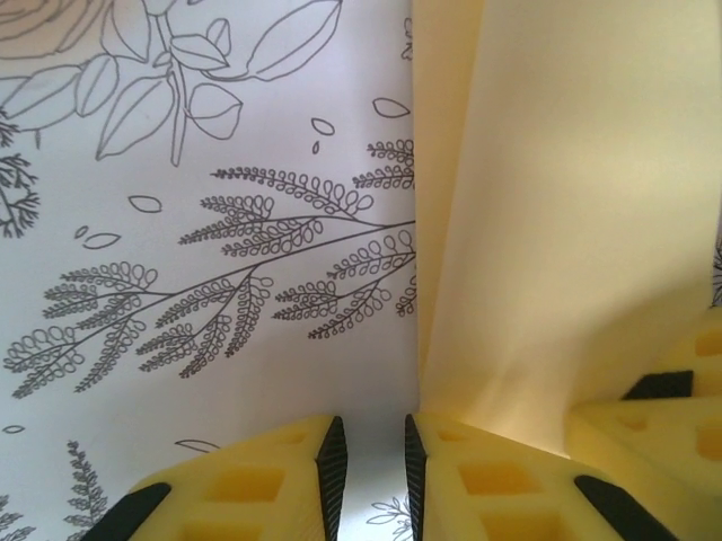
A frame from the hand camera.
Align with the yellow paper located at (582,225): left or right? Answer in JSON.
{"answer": "right"}

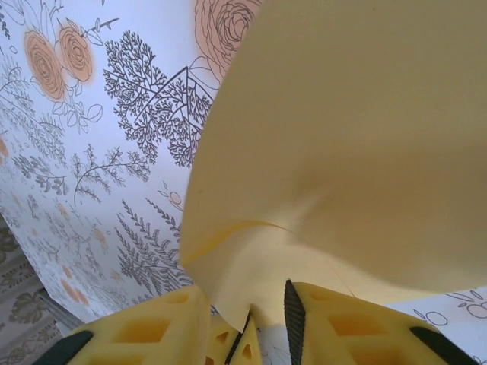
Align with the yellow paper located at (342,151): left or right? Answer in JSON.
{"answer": "right"}

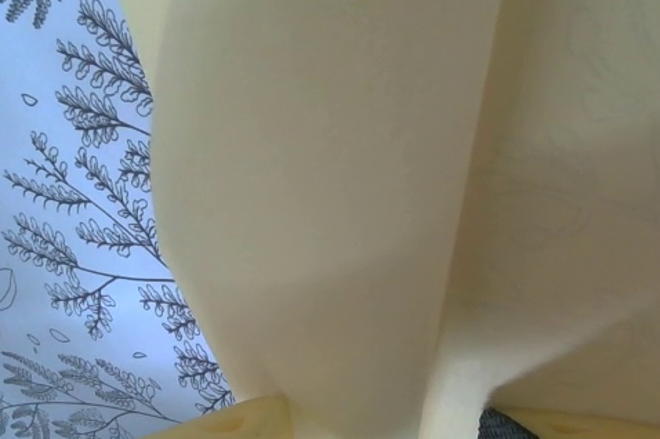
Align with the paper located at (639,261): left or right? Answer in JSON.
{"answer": "right"}

